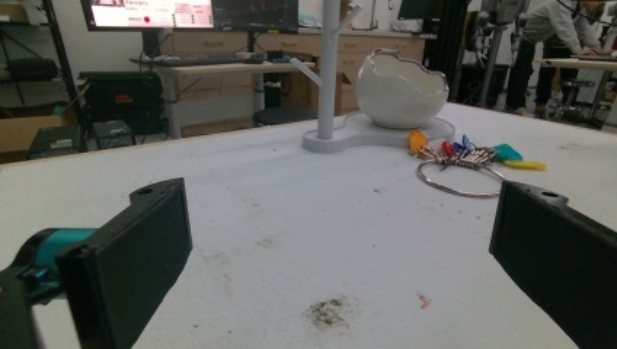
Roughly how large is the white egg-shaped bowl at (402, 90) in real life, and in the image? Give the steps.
Actual size ≈ 12.2 cm
Edges: (358, 74), (437, 112)
Apparent size = √((437 − 358)² + (112 − 74)²) = 88 px
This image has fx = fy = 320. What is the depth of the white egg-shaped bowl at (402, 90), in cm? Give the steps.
Distance = focal length × actual size / apparent size = 320 × 12.2 / 88 = 44.4 cm
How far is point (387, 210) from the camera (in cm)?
26.1
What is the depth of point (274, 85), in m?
2.210
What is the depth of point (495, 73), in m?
3.596
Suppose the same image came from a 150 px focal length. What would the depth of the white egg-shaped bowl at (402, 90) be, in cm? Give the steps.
Distance = focal length × actual size / apparent size = 150 × 12.2 / 88 = 20.8 cm
